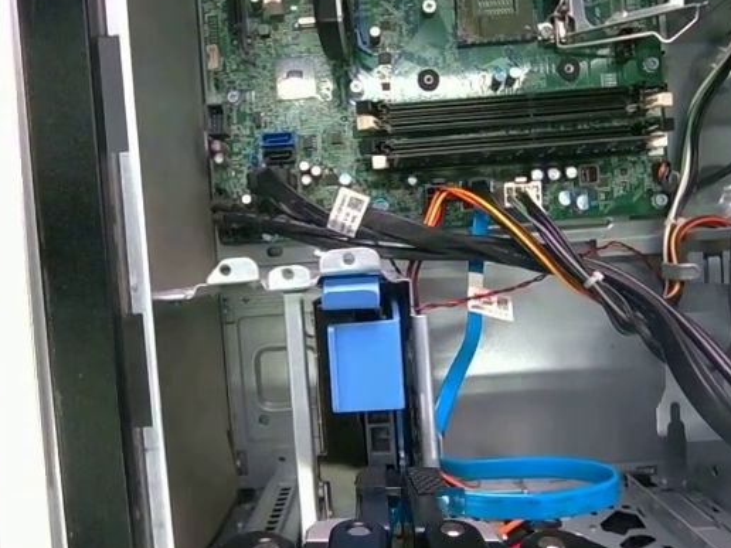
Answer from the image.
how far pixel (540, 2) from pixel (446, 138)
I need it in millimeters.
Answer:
approx 88mm
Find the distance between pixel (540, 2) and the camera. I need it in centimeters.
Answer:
I'd say 30cm.
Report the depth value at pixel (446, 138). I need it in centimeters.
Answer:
It's 29cm away.
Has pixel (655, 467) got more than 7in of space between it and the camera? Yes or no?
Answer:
Yes.
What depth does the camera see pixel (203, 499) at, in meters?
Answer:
That's 0.25m.
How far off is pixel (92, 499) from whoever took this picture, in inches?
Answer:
It's 6in away.
